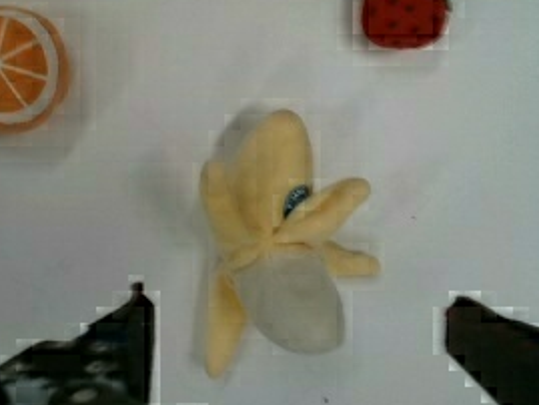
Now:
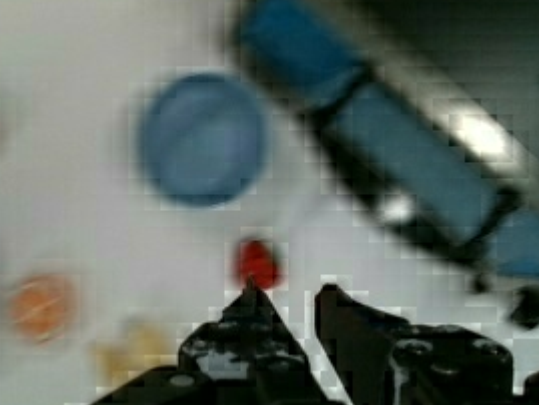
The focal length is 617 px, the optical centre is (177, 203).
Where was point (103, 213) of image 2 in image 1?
out of view
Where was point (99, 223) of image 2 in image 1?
out of view
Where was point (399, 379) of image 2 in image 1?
on the gripper
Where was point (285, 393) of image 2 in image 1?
on the gripper
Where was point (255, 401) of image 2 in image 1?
on the gripper
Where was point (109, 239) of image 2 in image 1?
out of view
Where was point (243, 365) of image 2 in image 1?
on the gripper
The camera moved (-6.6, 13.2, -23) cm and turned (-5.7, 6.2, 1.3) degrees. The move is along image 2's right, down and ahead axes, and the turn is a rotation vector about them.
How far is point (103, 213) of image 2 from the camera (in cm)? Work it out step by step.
Match in image 1: out of view, so can't triangulate
Depth by eye ≈ 54.1 cm
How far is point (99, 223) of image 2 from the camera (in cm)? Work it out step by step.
Match in image 1: out of view, so can't triangulate
Depth by eye ≈ 54.1 cm
